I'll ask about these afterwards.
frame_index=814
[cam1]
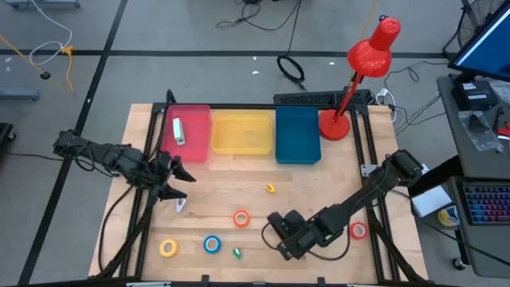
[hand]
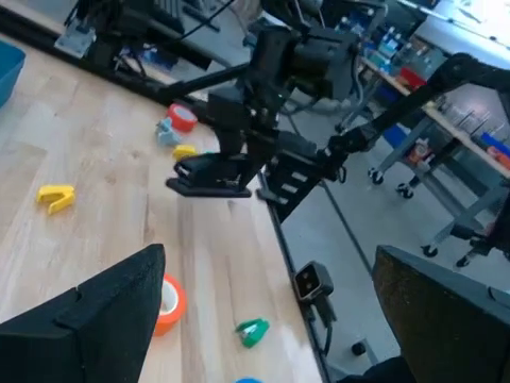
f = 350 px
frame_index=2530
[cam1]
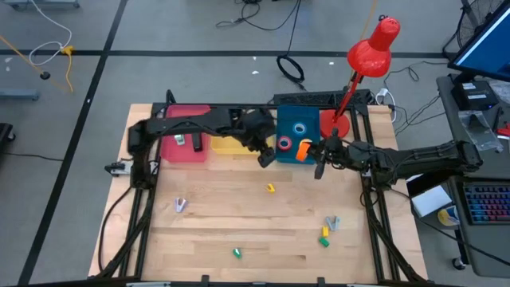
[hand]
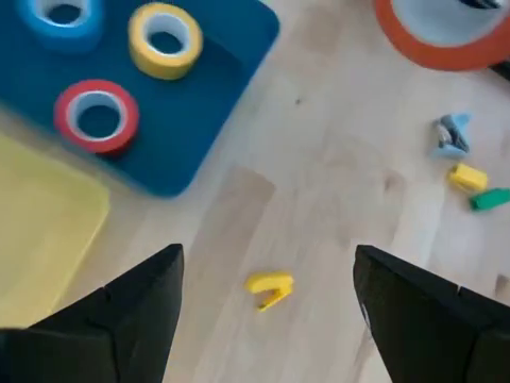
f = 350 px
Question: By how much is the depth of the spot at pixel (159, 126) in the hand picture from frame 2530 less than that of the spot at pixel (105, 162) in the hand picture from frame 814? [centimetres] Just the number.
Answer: 17.8

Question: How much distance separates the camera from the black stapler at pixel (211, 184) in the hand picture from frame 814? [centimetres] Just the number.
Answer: 41.9

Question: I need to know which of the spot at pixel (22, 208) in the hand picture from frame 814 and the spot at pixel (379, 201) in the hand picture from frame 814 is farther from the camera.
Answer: spot at pixel (379, 201) in the hand picture from frame 814

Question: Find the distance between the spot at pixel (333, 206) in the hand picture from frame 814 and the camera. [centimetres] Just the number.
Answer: 297.0

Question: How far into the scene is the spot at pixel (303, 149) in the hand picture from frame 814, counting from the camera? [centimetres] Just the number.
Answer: 42.7

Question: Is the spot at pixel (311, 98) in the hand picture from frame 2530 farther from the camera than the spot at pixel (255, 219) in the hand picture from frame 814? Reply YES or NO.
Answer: NO

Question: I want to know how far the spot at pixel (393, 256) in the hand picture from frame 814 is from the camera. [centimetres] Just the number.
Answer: 9.6

